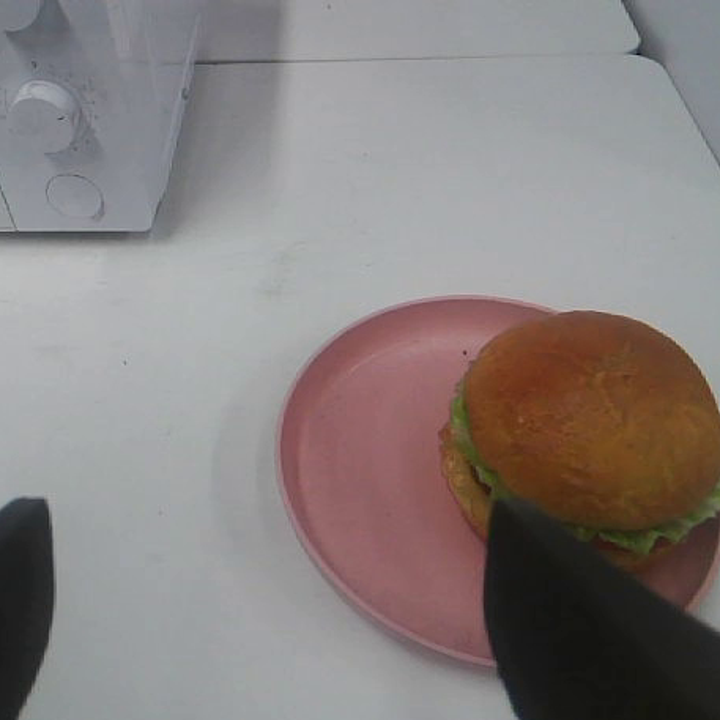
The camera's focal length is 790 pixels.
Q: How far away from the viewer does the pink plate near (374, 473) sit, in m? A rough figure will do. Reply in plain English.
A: Around 0.41 m.
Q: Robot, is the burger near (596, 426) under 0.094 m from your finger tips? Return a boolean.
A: False
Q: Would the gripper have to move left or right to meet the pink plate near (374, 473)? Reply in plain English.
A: Hmm, right.
